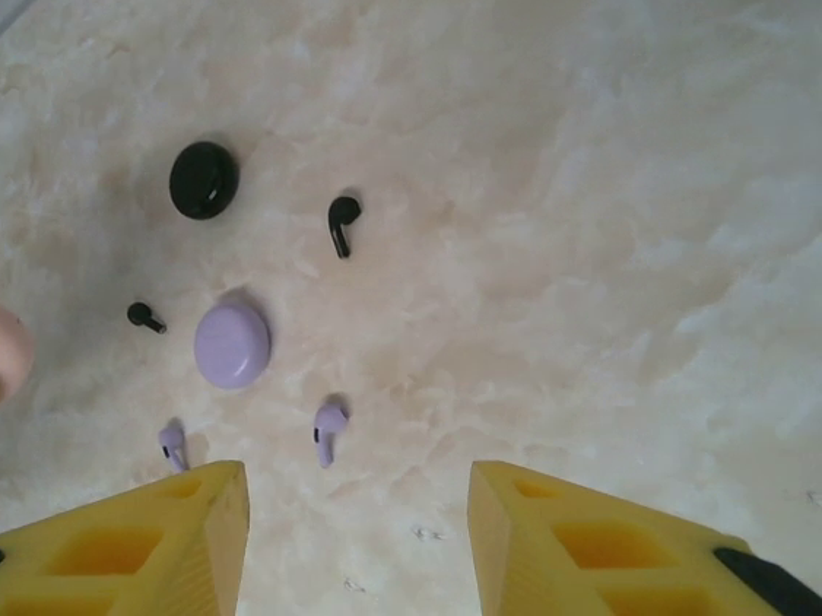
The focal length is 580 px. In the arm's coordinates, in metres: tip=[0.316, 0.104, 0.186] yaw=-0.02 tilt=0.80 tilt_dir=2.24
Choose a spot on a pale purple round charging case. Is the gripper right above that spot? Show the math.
Pale purple round charging case: pixel (232, 337)
Going straight down, the gripper lands at: (586, 405)
Gap right in the image ≈ -0.181 m
Gap up in the image ≈ 0.030 m
Image right, in the arm's axes = (cos(yaw), sin(yaw)) = (cos(-0.02), sin(-0.02)) = (1.000, -0.020)
Image up, in the arm's axes = (-sin(yaw), cos(yaw)) = (0.020, 1.000)
Move = gap right × image right + gap up × image up = -0.181 × (1.000, -0.020) + 0.030 × (0.020, 1.000) = (-0.180, 0.034) m
New position = tip + move = (0.316, 0.104) + (-0.180, 0.034) = (0.136, 0.138) m
Length of the move = √((-0.180)² + 0.034²) = 0.183 m
Lined up (within 0.02 m)? 0.183 ≥ 0.02, so no
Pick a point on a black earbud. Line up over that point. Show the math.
Black earbud: pixel (343, 210)
Going straight down, the gripper lands at: (586, 405)
Gap right in the image ≈ -0.113 m
Gap up in the image ≈ 0.096 m
Image right, in the arm's axes = (cos(yaw), sin(yaw)) = (cos(-0.02), sin(-0.02)) = (1.000, -0.020)
Image up, in the arm's axes = (-sin(yaw), cos(yaw)) = (0.020, 1.000)
Move = gap right × image right + gap up × image up = -0.113 × (1.000, -0.020) + 0.096 × (0.020, 1.000) = (-0.111, 0.098) m
New position = tip + move = (0.316, 0.104) + (-0.111, 0.098) = (0.205, 0.202) m
Length of the move = √((-0.111)² + 0.098²) = 0.148 m
Lined up before moving (within 0.02 m)? 0.148 ≥ 0.02, so no
